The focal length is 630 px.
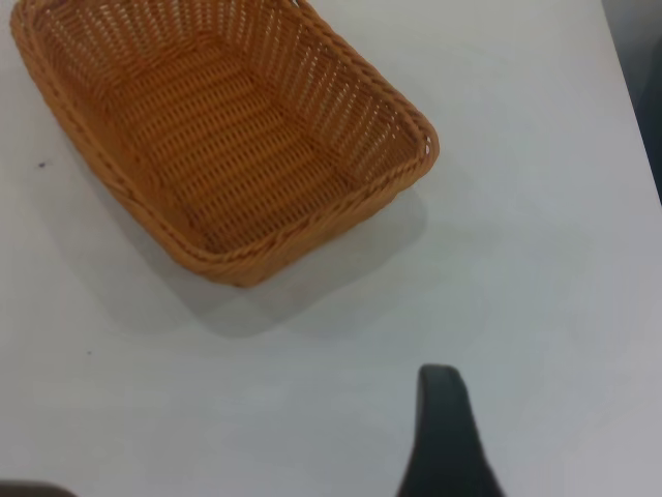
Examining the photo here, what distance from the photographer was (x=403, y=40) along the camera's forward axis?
1.993ft

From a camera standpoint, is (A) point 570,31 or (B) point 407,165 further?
(A) point 570,31

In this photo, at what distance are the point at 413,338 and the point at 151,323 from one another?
184 millimetres

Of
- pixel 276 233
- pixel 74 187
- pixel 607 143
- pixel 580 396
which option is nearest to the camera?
pixel 276 233

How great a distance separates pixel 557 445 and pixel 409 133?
0.23 metres

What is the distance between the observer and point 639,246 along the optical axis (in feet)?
1.65

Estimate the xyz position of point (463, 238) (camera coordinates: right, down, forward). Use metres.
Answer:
(0.109, -0.012, 0.495)

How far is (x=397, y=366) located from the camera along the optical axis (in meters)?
0.44

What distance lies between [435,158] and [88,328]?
0.865 ft

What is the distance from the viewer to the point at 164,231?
0.38 m

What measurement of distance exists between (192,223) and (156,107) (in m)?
0.12

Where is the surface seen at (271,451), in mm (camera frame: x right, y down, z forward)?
(-34, 126, 400)

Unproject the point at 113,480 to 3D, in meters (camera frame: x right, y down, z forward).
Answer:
(-0.129, 0.138, 0.386)

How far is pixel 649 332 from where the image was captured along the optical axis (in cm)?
46.3

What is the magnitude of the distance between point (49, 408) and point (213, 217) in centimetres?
17.2

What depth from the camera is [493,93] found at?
57.9 centimetres

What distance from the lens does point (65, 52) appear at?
50.0 centimetres

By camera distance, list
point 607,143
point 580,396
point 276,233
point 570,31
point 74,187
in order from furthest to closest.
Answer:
point 570,31, point 607,143, point 74,187, point 580,396, point 276,233

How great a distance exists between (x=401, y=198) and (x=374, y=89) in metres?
0.09

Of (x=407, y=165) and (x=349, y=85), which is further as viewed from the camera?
(x=349, y=85)

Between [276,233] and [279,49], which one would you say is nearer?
[276,233]

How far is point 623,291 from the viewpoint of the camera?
480 mm

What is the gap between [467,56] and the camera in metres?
0.60
